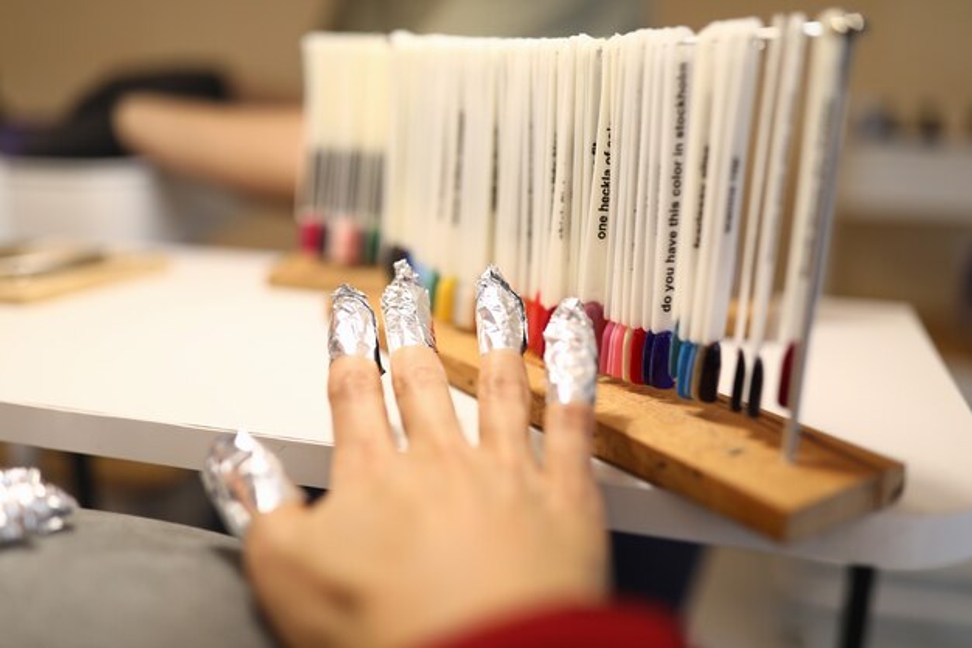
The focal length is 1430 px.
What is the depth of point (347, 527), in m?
0.576
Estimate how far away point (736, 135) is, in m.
0.652
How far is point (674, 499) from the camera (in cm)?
65.0
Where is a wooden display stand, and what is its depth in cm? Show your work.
Position in the image: (680, 438)
Edge pixels: (275, 275), (876, 508)
Size in pixels = √((876 − 275)² + (508 − 275)²) = 645 px
Physical size ≈ 29.0 cm
Depth = focal length × physical size ÷ size in pixels = 1430 × 29.0 ÷ 645 = 64.3 cm
